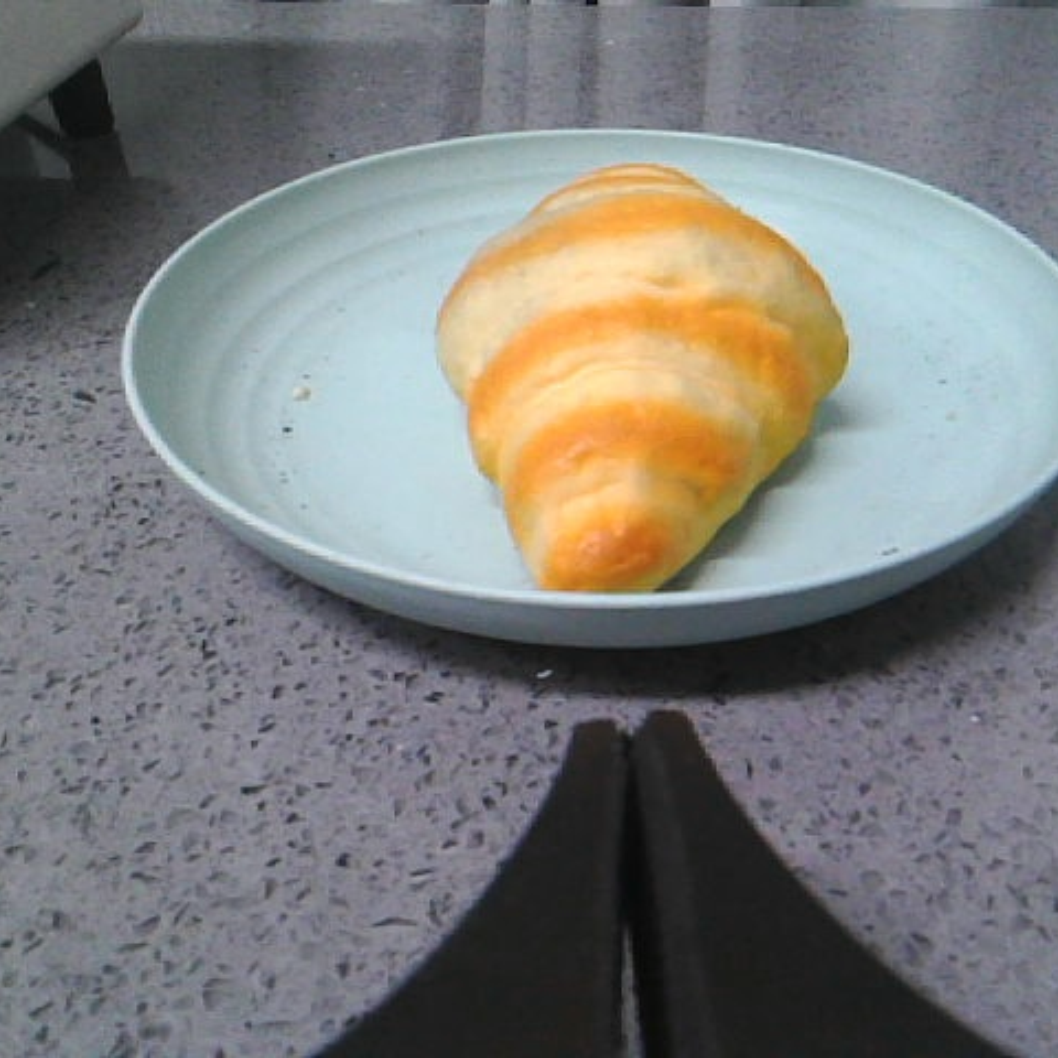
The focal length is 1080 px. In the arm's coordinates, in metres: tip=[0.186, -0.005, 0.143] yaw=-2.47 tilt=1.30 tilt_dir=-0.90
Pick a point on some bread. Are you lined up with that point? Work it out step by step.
Bread: at (640, 347)
Going straight down, the gripper lands at: (646, 1001)
Gap right in the image: about 0.002 m
Gap up in the image: about 0.098 m
Image right, in the arm's axes = (cos(yaw), sin(yaw)) = (cos(-2.47), sin(-2.47)) = (-0.783, -0.622)
Image up, in the arm's axes = (-sin(yaw), cos(yaw)) = (0.622, -0.783)
Move = gap right * image right + gap up * image up = 0.002 * (-0.783, -0.622) + 0.098 * (0.622, -0.783) = (0.059, -0.078) m
New position = tip + move = (0.186, -0.005) + (0.059, -0.078) = (0.245, -0.083) m
Length of the move = sqrt(0.059^2 + (-0.078)^2) = 0.098 m
Lined up (within 0.02 m)? 0.098 >= 0.02, so no
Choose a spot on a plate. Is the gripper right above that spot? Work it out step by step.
Plate: at (283, 380)
Going straight down, the gripper lands at: (646, 1001)
Gap right in the image: about -0.080 m
Gap up in the image: about 0.147 m
Image right, in the arm's axes = (cos(yaw), sin(yaw)) = (cos(-2.47), sin(-2.47)) = (-0.783, -0.622)
Image up, in the arm's axes = (-sin(yaw), cos(yaw)) = (0.622, -0.783)
Move = gap right * image right + gap up * image up = -0.080 * (-0.783, -0.622) + 0.147 * (0.622, -0.783) = (0.154, -0.065) m
New position = tip + move = (0.186, -0.005) + (0.154, -0.065) = (0.340, -0.070) m
Length of the move = sqrt(0.154^2 + (-0.065)^2) = 0.167 m
Lined up (within 0.02 m)? 0.167 >= 0.02, so no
